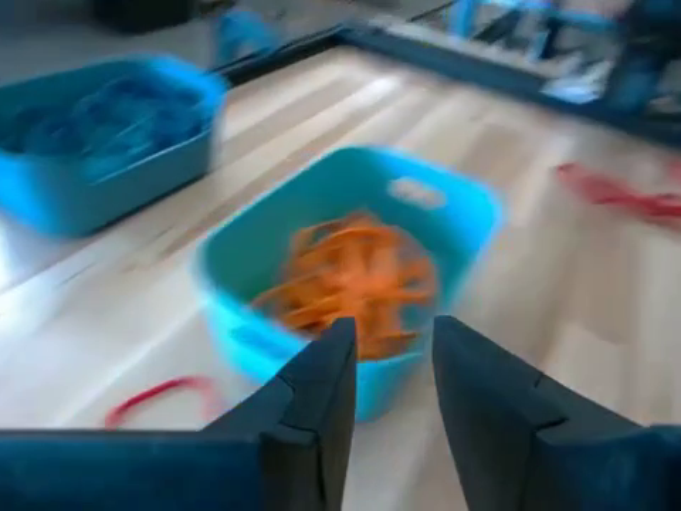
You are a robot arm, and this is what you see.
I wonder if the spot at pixel <203, 256> is further away from the camera than the teal-green basket located at <256, 266>. no
In this image, is the spot at pixel <142, 362> over 0.13 metres away from the camera? yes
What distance separates the teal-green basket located at <256, 266> from the spot at pixel <203, 256>? Reply in plain English. It comes to 0.047 metres.
How far back from the lens is the spot at pixel <290, 303>? Reply in plain English. 0.232 metres.
The spot at pixel <432, 456> vs the spot at pixel <362, 178>, which is nearer the lens? Reply in plain English. Should be the spot at pixel <432, 456>.
In this picture, how far from the camera is the spot at pixel <433, 383>? Reply in plain English. 0.228 metres or so.
From the viewpoint of this shot, is the spot at pixel <332, 260> under 0.19 metres away? no
